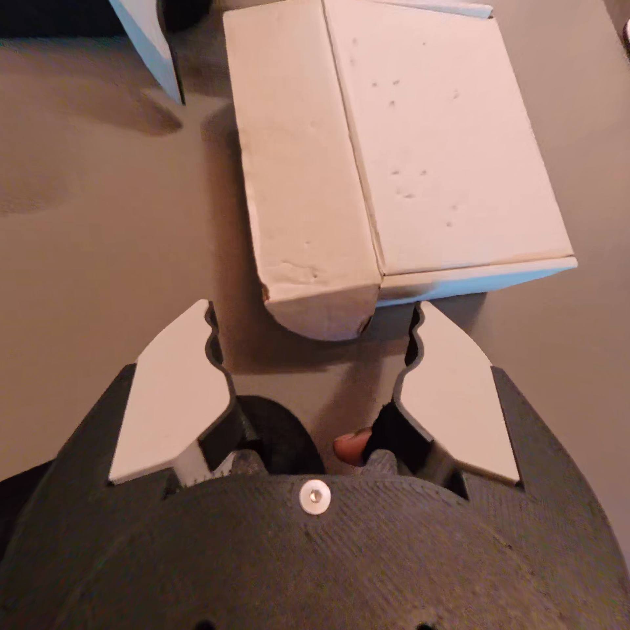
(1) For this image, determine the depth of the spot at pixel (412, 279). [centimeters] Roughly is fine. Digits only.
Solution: 11
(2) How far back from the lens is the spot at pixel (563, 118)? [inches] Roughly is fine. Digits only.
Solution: 9
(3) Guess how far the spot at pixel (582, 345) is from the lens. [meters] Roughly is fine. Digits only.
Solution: 0.19
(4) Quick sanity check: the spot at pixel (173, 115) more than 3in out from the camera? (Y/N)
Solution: Y.
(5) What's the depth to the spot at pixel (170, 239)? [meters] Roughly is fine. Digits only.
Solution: 0.15
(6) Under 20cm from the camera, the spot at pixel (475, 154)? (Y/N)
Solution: Y.
